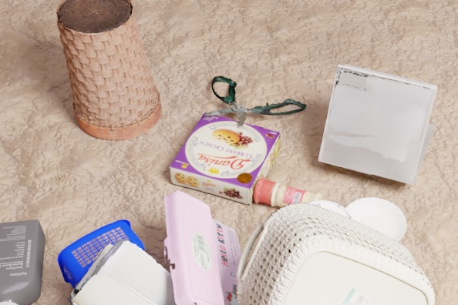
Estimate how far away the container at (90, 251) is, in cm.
101.5
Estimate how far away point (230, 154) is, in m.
1.18
